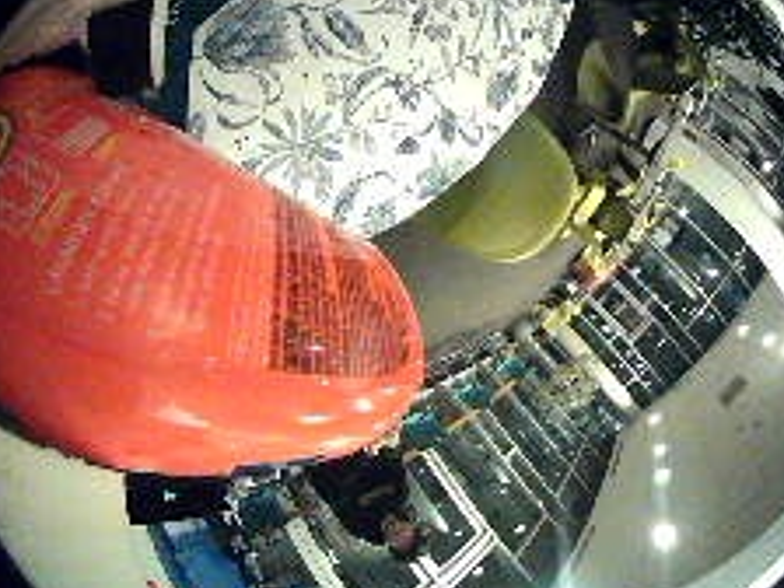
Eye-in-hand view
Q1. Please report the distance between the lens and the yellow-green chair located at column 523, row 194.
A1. About 682 millimeters

